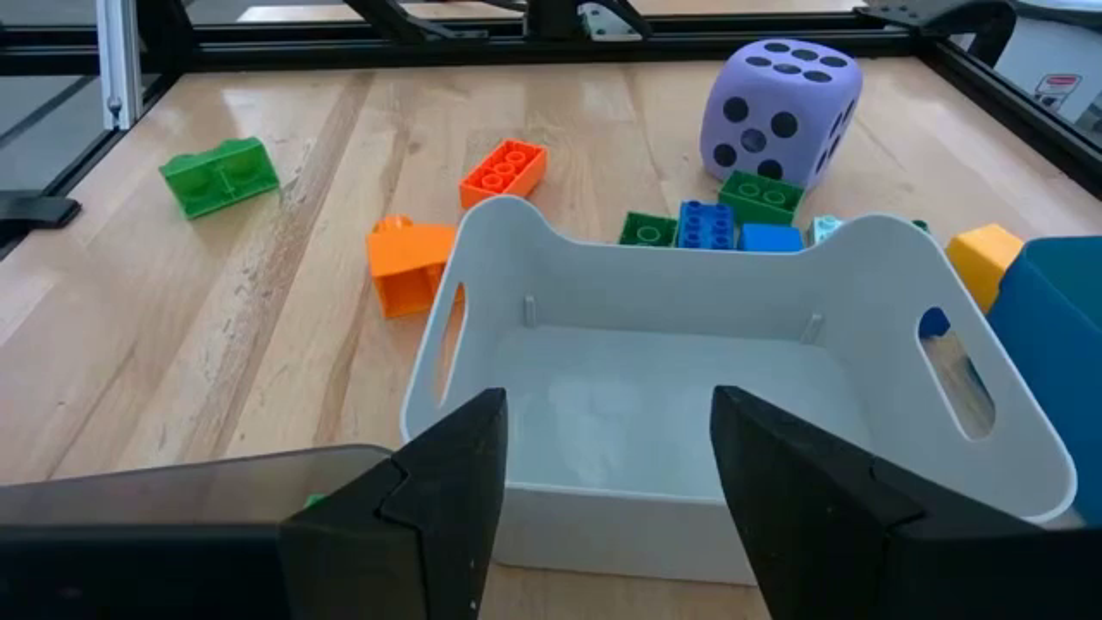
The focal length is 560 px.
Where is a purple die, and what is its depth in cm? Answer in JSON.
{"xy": [775, 107], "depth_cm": 34.0}
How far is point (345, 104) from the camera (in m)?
0.48
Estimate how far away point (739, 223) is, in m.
0.34
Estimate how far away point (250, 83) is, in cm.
50.9
